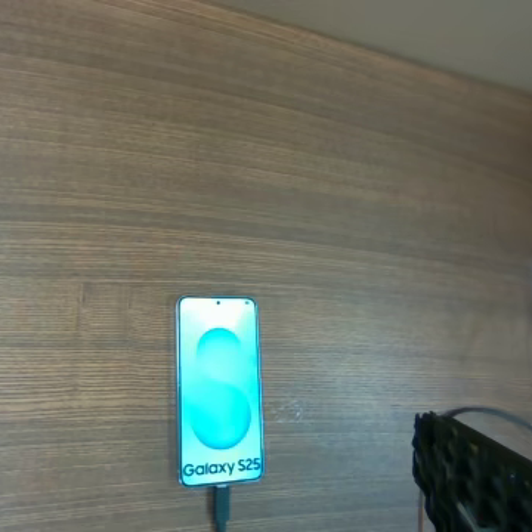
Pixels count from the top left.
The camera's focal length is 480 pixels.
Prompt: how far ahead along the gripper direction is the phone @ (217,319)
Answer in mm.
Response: Approx. 264 millimetres.

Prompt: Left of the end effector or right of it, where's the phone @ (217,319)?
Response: Easy: right.

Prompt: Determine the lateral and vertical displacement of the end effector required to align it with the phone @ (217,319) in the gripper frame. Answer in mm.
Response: Move 14 millimetres to the right and 140 millimetres down.

